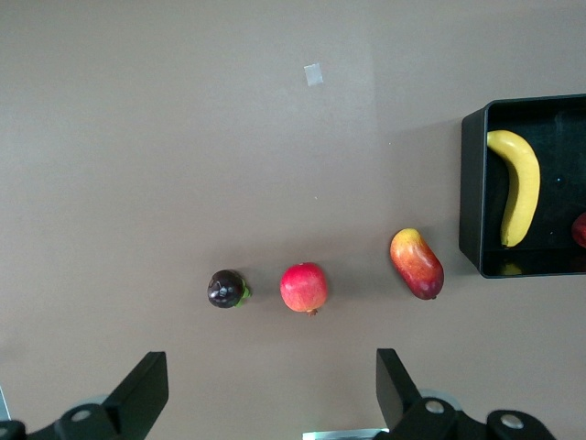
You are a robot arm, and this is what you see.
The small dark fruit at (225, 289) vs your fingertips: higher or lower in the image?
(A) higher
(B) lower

A

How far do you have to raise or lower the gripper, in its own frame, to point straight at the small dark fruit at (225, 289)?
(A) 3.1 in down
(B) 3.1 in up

A

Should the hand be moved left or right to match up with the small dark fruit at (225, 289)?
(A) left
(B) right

A

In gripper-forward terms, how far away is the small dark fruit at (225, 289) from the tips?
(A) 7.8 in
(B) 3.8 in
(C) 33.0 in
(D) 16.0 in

D

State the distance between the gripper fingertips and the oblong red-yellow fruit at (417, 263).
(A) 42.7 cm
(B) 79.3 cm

A

